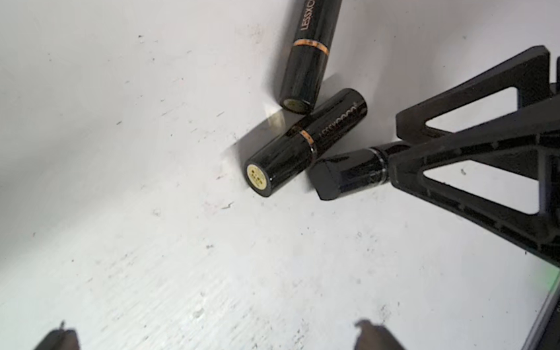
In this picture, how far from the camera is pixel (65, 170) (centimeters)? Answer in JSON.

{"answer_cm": 16.4}

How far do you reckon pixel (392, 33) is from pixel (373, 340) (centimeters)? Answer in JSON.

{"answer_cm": 24.1}

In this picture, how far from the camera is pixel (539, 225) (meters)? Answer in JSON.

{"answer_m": 0.209}

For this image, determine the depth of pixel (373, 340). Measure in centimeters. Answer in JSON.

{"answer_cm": 9.8}

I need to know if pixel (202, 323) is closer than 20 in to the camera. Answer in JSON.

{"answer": true}

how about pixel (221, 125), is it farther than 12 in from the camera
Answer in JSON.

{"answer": false}

